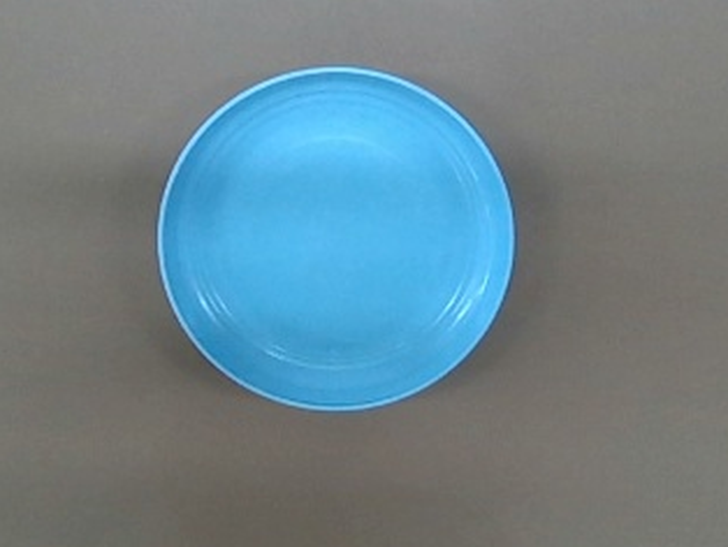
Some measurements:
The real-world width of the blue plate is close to 196 millimeters.
